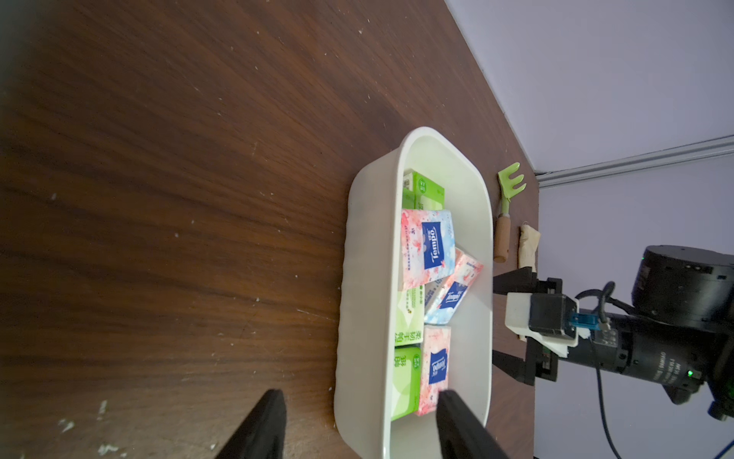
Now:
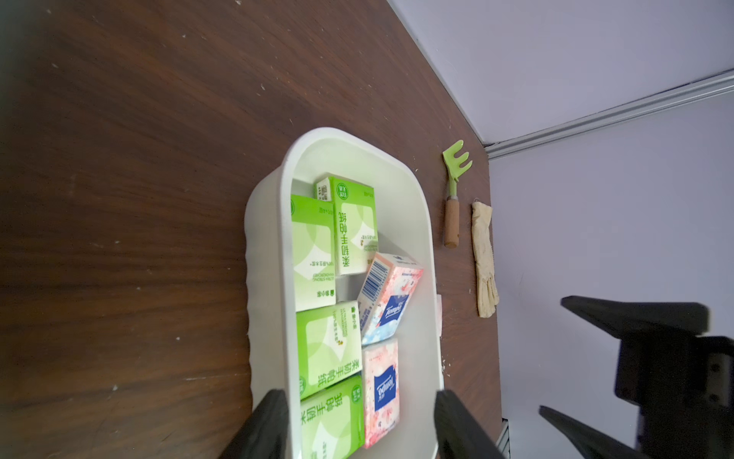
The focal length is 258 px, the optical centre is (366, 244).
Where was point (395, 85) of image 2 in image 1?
[463, 106]
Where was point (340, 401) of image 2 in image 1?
[404, 362]
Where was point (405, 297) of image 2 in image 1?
[464, 288]
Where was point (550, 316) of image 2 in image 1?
hidden
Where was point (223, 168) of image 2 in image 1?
[337, 154]
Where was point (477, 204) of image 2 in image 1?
[526, 227]
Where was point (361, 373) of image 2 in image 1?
[421, 345]
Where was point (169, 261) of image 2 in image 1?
[298, 215]
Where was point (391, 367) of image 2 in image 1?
[444, 350]
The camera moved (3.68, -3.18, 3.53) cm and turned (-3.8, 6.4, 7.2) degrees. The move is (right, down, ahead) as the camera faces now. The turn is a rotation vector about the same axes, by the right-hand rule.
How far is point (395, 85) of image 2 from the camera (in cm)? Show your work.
In image 1: (463, 106)
Lens distortion: small, but non-square pixels can throw off triangulation
Depth by eye ≈ 36.3 cm
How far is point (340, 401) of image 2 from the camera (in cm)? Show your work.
In image 1: (404, 362)
Lens distortion: small, but non-square pixels can throw off triangulation
Depth by eye ≈ 18.6 cm
